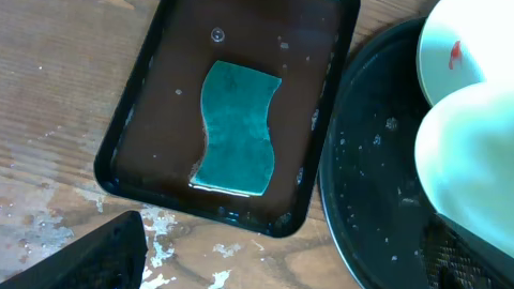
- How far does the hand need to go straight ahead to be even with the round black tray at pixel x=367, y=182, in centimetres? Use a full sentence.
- The approach-axis offset between the TCP and the round black tray at pixel x=367, y=182 is 22.8 cm.
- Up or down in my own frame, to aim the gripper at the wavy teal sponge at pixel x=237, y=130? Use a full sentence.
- In the gripper frame, pointing straight at the wavy teal sponge at pixel x=237, y=130 requires the gripper to move down.
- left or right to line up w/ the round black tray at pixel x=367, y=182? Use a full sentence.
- The round black tray at pixel x=367, y=182 lies to the gripper's right.
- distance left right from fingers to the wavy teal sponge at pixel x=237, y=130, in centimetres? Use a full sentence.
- The horizontal offset in the image from the tool tip to the wavy teal sponge at pixel x=237, y=130 is 4.5 cm left.
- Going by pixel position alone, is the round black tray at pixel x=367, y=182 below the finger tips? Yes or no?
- No.
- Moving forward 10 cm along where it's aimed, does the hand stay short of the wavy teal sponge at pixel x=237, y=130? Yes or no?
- yes
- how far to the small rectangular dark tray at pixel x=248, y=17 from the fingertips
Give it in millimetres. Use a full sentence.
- The small rectangular dark tray at pixel x=248, y=17 is located 301 mm from the end effector's fingertips.
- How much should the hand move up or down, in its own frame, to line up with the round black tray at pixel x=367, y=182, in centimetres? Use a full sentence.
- The up/down move of the end effector in its own frame that lines it up with the round black tray at pixel x=367, y=182 is 16.2 cm down.
